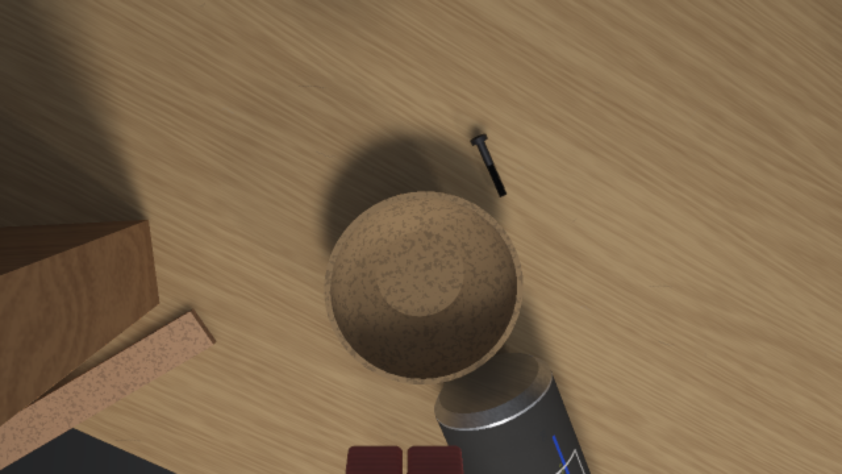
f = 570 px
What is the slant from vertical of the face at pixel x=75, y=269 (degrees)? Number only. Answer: 0
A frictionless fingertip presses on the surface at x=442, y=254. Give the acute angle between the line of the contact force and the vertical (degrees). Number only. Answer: 0
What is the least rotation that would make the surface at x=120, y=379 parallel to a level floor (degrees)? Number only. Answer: 0
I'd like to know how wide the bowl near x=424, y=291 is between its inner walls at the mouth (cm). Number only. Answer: 7.5
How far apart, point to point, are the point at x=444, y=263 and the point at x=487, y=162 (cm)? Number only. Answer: 4.9
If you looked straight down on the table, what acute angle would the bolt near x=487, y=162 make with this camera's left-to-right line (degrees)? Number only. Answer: 65
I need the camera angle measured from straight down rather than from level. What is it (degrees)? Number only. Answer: 11
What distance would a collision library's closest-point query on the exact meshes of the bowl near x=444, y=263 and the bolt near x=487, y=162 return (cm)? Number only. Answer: 1.9
